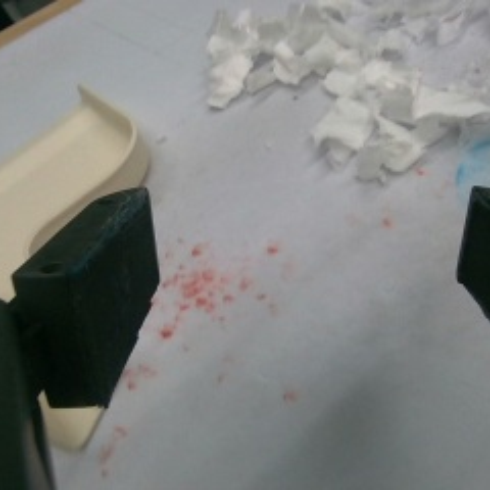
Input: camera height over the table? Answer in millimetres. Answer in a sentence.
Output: It's 138mm up.
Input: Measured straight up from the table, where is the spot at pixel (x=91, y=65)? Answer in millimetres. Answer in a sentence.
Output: Its height is 0mm.
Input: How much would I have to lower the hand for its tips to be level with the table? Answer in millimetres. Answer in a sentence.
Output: The drop is 55mm.
